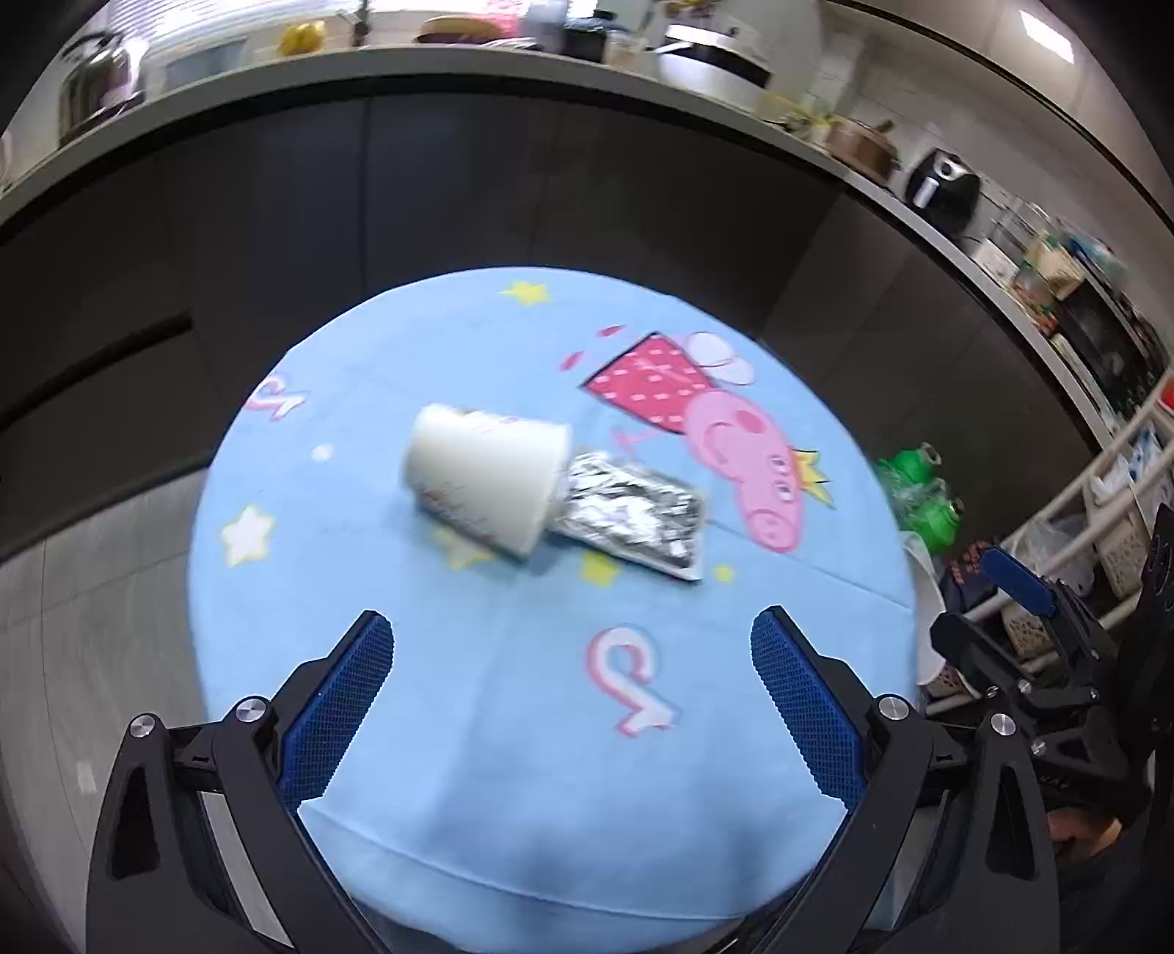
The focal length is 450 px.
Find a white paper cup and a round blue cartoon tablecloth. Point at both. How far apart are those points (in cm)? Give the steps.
White paper cup: pixel (485, 481), depth ≈ 22.5 cm
Round blue cartoon tablecloth: pixel (514, 734), depth ≈ 19.6 cm
Difference in the image plane ≈ 12.5 cm
Depth difference = 22.5 − 19.6 = 2.9 cm
Straight-line distance = √(difference in the image plane² + depth difference²) = √(12.5² + 2.9²) = 12.8 cm
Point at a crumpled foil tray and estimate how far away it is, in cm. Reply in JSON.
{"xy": [632, 514], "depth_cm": 27.4}
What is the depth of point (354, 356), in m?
0.31
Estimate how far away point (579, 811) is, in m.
0.18
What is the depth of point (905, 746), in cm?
5.3
